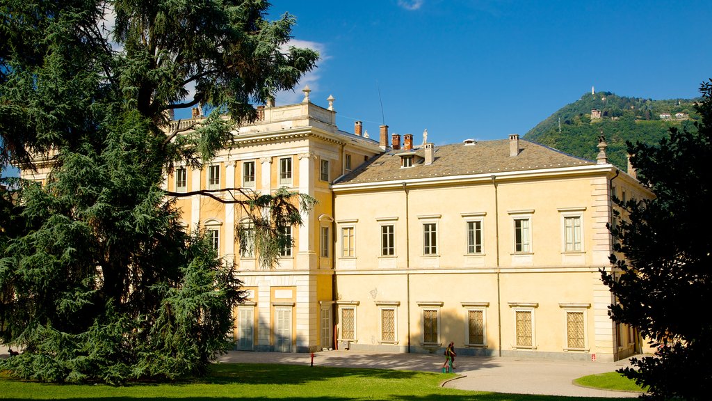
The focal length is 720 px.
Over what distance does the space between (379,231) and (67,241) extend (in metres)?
19.8

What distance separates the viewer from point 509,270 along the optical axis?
33.0m

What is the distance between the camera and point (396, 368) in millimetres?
28688

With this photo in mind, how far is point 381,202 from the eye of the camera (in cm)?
3678

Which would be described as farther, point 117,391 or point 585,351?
point 585,351

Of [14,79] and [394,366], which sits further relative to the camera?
[394,366]

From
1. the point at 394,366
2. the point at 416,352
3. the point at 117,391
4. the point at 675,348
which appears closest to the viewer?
the point at 675,348

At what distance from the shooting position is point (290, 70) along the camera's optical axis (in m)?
23.6

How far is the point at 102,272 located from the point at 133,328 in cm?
196

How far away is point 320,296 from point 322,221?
387cm

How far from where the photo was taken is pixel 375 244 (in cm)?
3675

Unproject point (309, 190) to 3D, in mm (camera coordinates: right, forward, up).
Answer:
(-2345, 36281, 511)

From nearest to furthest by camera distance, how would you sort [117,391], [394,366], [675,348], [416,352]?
1. [675,348]
2. [117,391]
3. [394,366]
4. [416,352]

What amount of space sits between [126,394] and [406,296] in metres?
19.7

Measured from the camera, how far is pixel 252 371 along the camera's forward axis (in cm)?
2630

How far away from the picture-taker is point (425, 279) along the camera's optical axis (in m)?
35.1

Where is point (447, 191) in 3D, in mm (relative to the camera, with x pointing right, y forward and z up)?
(4478, 35031, 460)

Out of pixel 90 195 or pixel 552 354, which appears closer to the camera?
pixel 90 195

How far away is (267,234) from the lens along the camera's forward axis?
77.4ft

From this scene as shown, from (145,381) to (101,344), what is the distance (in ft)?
6.25

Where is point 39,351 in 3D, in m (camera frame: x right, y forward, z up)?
(-8.69, 19.62, -4.15)

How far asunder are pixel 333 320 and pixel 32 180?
20.0 metres

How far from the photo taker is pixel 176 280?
70.0 ft
